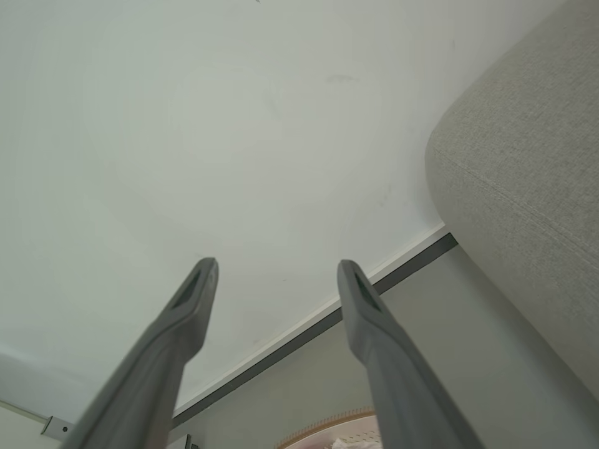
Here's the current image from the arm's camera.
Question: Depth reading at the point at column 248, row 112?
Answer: 52.3 cm

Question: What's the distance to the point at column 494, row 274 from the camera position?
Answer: 34.9 cm

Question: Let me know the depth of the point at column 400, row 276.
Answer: 72.0 cm

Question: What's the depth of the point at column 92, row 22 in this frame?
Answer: 43.8 cm

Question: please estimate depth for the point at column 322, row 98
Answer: 52.3 cm

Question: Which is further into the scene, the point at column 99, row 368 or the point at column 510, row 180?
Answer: The point at column 99, row 368

